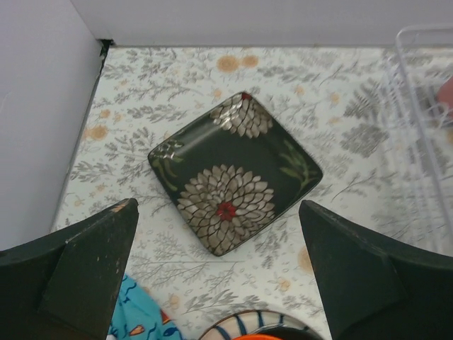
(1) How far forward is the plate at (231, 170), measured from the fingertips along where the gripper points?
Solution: Around 185 millimeters.
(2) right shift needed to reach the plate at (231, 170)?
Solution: Yes.
